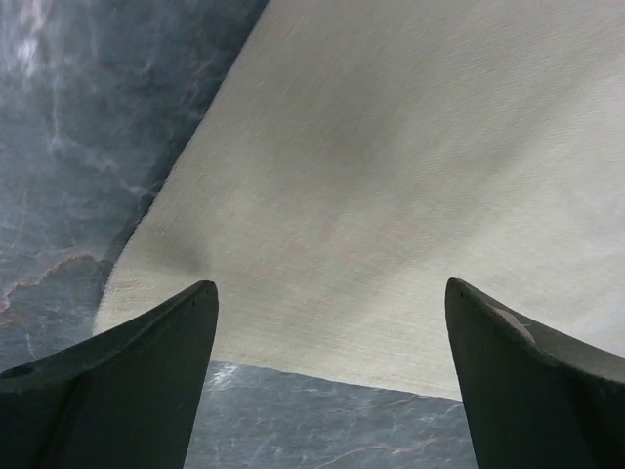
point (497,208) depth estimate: 17.9cm.
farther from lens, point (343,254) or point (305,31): Point (343,254).
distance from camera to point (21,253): 14.2cm.
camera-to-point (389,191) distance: 16.0cm.
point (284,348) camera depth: 20.7cm.
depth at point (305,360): 21.6cm.
